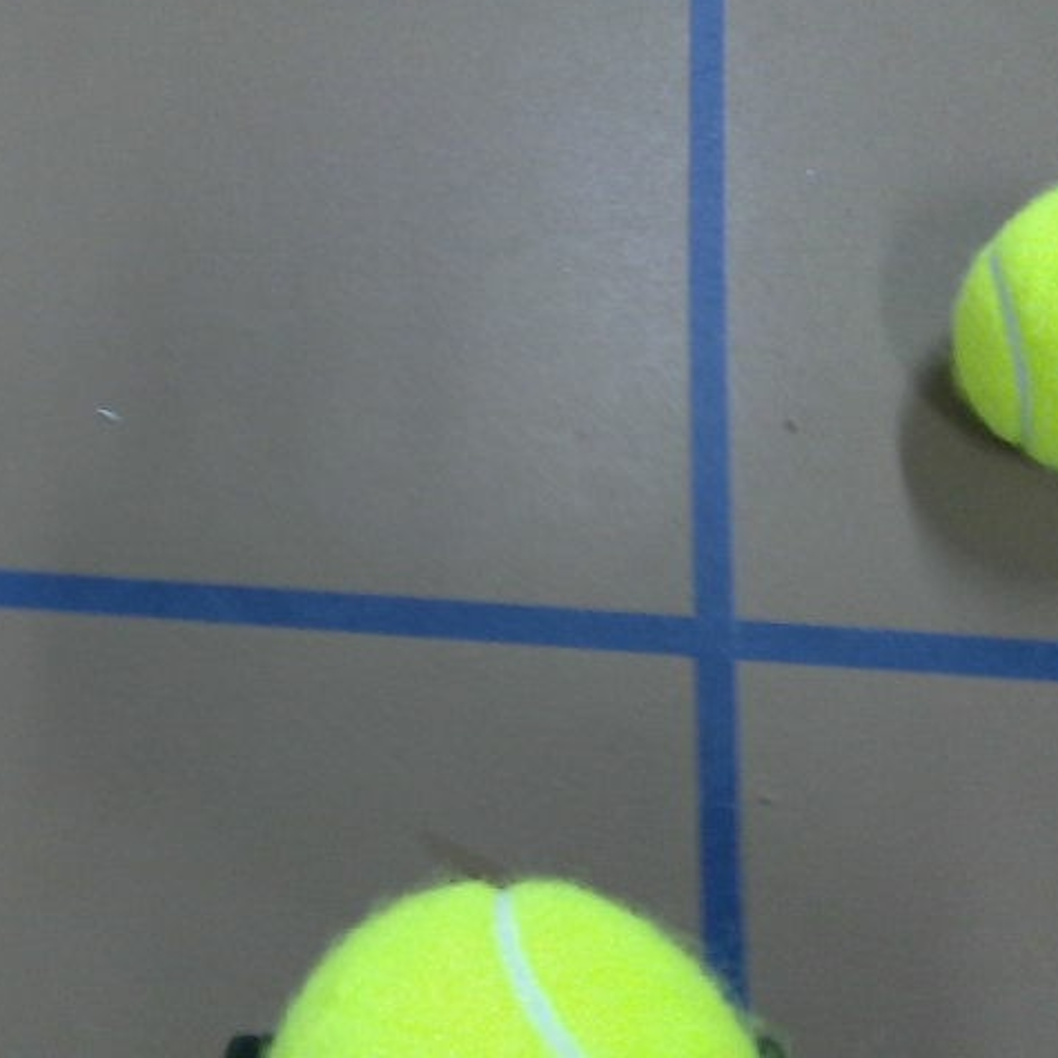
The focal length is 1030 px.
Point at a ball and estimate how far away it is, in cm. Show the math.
Position in the image: (1041, 312)
Endpoints: (1040, 197), (1040, 459)
Size in the image = 459 − 197 = 262 px
Actual size ≈ 6.1 cm
Depth = focal length × actual size / size in the image = 1030 × 6.1 / 262 = 24.0 cm
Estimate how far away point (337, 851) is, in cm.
24.7
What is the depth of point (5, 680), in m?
0.262
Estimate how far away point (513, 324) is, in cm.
28.4
